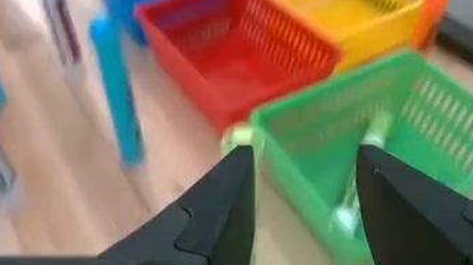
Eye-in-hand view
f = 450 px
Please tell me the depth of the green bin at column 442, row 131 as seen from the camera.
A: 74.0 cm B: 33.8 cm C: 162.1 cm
B: 33.8 cm
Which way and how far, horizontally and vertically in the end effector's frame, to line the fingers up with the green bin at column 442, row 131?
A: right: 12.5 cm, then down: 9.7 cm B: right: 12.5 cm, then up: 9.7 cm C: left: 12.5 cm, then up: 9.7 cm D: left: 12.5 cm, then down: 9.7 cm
A: right: 12.5 cm, then down: 9.7 cm
